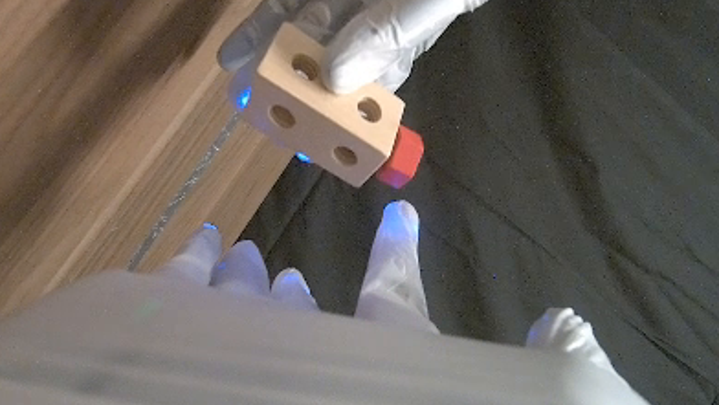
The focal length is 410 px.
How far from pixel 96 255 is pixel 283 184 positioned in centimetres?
36.5

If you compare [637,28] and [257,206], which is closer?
[257,206]

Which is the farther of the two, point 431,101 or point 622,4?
point 622,4

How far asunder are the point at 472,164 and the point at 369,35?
0.580 metres

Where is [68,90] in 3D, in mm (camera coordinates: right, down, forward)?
(-144, -51, 202)

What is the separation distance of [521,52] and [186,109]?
0.676m

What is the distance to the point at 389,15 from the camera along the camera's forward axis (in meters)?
0.180

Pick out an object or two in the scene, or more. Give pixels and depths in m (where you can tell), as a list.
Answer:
- red screw (400,154)
- block (327,109): 0.179 m

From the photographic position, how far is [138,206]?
314mm

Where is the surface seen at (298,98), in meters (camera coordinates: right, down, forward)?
(-0.026, -0.040, 0.174)

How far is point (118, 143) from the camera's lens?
0.837 feet

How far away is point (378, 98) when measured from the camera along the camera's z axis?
188 mm

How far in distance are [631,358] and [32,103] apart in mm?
847

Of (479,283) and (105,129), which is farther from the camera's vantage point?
(479,283)

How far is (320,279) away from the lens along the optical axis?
629 millimetres

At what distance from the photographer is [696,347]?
0.714 metres

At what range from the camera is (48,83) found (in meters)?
0.189

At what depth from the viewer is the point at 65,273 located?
0.274 m
